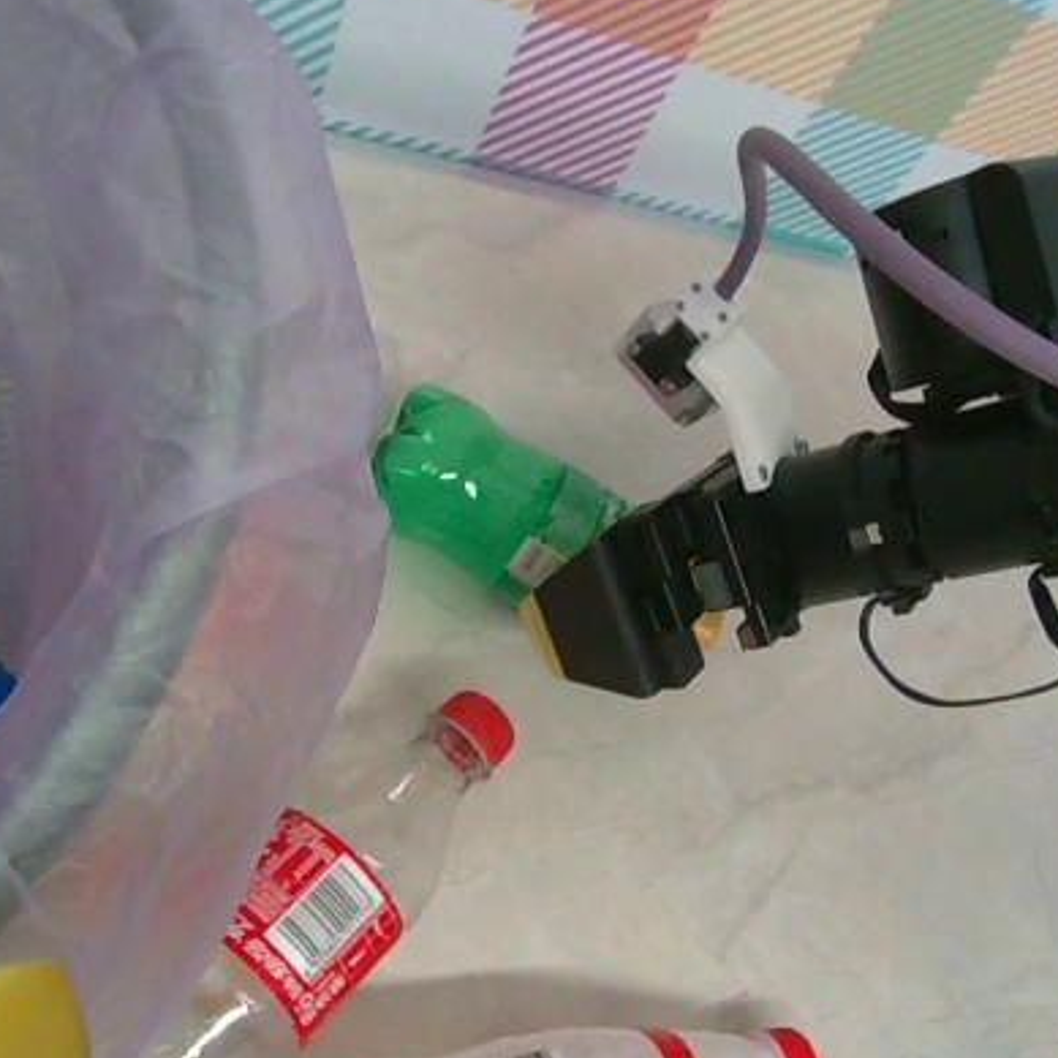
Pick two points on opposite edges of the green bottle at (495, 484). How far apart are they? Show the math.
Actual size: about 5.4 cm
Endpoints: (450, 556), (523, 441)
Apparent size = sqrt((523 - 450)^2 + (556 - 441)^2) = 136 px
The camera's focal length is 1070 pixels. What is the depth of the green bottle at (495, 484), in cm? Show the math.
Depth = focal length * actual size / apparent size = 1070 * 5.4 / 136 = 42.5 cm
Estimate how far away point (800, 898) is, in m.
0.462
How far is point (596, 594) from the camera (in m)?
0.367
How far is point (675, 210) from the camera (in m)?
0.657
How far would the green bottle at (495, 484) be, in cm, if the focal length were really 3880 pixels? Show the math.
Depth = focal length * actual size / apparent size = 3880 * 5.4 / 136 = 154.1 cm
